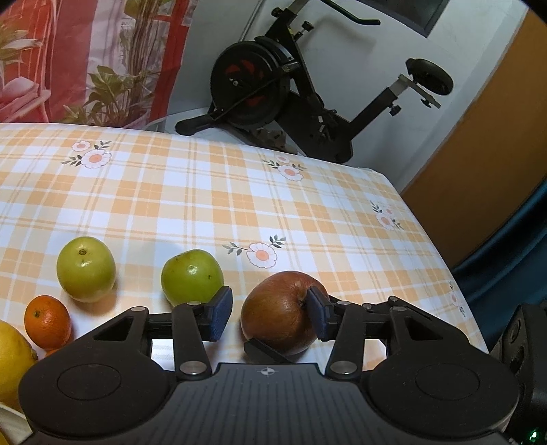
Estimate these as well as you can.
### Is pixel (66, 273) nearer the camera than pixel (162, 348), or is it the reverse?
The closer one is pixel (66, 273).

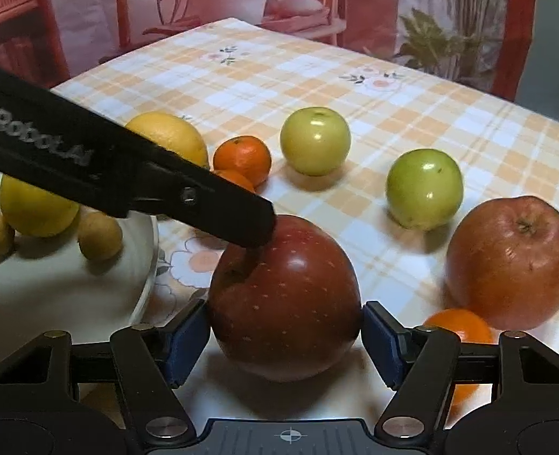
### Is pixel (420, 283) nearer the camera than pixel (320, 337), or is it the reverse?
The closer one is pixel (320, 337).

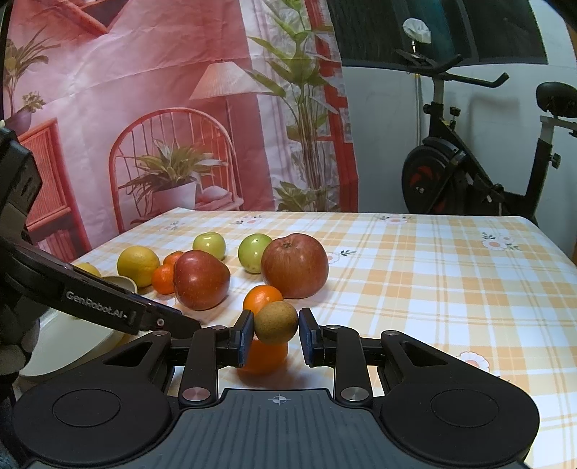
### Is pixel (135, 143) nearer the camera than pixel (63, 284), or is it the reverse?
The closer one is pixel (63, 284).

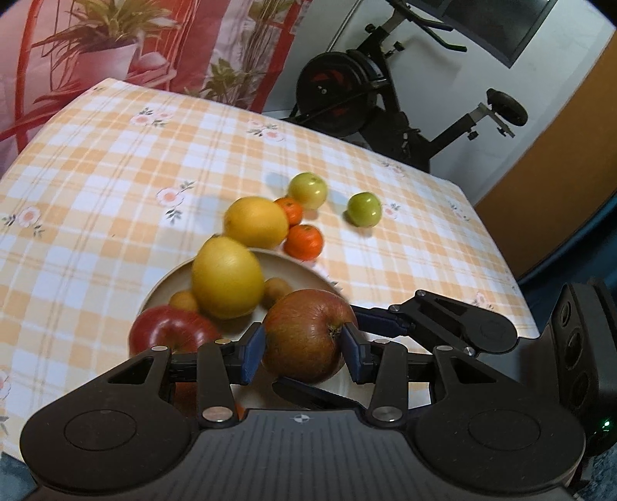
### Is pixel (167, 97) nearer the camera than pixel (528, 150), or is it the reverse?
The closer one is pixel (167, 97).

